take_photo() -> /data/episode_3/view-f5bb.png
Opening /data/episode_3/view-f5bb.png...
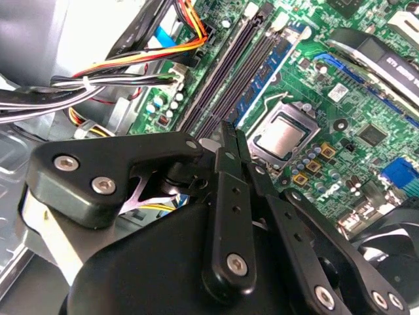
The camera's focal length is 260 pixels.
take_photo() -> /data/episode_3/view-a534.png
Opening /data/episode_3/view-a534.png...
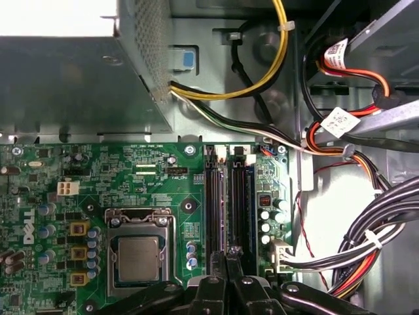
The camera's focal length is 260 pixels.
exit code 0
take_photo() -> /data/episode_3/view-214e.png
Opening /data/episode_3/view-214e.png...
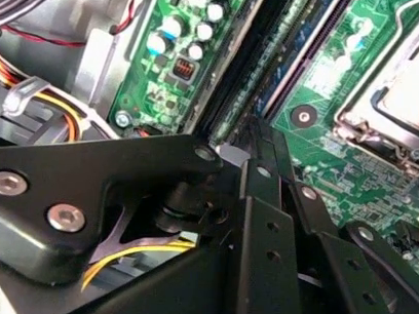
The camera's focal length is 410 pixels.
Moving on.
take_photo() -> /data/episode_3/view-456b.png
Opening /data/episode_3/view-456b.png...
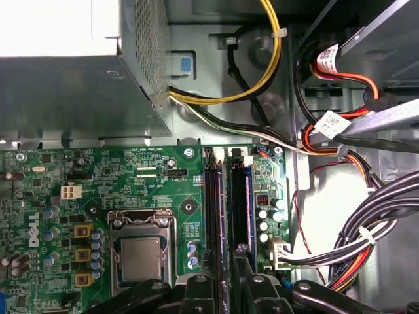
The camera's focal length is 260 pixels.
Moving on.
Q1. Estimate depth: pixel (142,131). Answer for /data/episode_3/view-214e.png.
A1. Roughly 20.0 centimetres.

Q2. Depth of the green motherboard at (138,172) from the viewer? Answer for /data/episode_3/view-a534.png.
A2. Looks like 20.1 centimetres.

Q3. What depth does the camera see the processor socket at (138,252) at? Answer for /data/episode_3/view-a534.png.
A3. Close to 19.3 centimetres.

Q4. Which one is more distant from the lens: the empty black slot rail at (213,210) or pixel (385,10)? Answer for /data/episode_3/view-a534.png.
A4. The empty black slot rail at (213,210) is deeper.

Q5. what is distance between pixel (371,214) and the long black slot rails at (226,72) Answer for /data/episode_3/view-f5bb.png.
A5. I get 20.8 centimetres.

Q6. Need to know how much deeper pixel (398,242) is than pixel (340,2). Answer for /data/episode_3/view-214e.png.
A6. It's 5.4 centimetres farther away.

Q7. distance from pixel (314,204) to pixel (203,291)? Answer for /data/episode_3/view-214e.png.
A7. Somewhere around 5.8 centimetres.

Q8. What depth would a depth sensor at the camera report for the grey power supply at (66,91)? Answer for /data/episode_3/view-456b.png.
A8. 9.7 centimetres from the camera.

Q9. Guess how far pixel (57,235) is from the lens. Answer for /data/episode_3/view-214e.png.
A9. About 7.3 centimetres.

